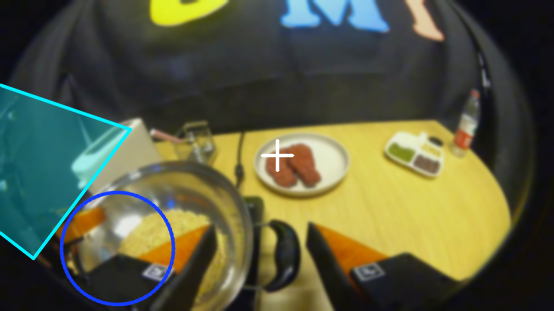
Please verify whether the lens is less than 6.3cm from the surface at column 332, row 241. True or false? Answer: False
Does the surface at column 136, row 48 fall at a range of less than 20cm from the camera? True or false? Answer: False
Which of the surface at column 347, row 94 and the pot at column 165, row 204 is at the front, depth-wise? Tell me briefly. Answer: Pretty sure it's the pot at column 165, row 204.
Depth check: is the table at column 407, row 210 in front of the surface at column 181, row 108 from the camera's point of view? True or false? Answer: True
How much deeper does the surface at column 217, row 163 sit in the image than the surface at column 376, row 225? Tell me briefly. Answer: The surface at column 217, row 163 sits 17.2cm further back.
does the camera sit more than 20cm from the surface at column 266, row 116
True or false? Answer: True
